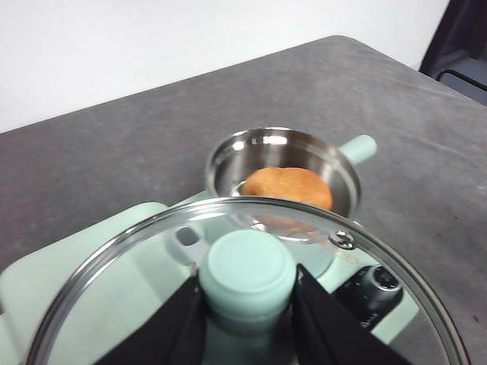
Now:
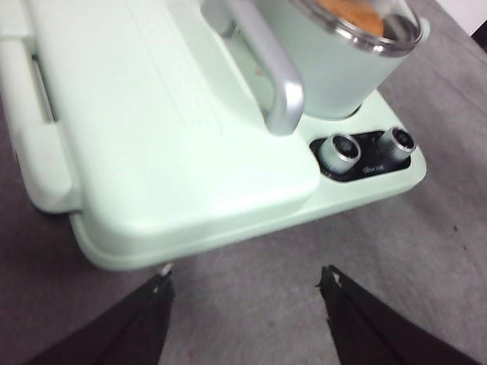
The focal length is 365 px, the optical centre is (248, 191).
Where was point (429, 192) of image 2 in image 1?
[436, 288]
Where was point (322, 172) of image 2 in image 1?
hidden
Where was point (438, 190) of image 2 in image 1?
[444, 280]
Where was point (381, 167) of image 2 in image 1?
[375, 314]
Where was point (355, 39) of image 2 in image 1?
[301, 239]
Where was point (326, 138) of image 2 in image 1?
hidden
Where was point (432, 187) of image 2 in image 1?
[438, 279]
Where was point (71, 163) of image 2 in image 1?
out of view
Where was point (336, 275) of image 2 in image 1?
on the gripper
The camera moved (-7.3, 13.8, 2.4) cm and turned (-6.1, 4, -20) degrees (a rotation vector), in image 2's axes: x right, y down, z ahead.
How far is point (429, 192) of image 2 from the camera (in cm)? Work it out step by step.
Same point in image 1: (436, 288)
Lens distortion: small
Without the rotation = (436, 288) rotated by (6.1, -4, 20) degrees = (365, 296)
Parallax in y = 296 − 192 = 104 px
Pixels from centre = 296 − 191 = 105 px
Depth = (focal length × move down − pixels from centre × move ahead) / parallax = (365 × 13.8 − 105 × 2.4) / 104 = (5037 − 252) / 104 = 4785 / 104 = 46.0 cm
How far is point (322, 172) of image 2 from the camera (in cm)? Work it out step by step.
Same point in image 1: hidden, so can't triangulate
Depth ≈ 31.8 cm
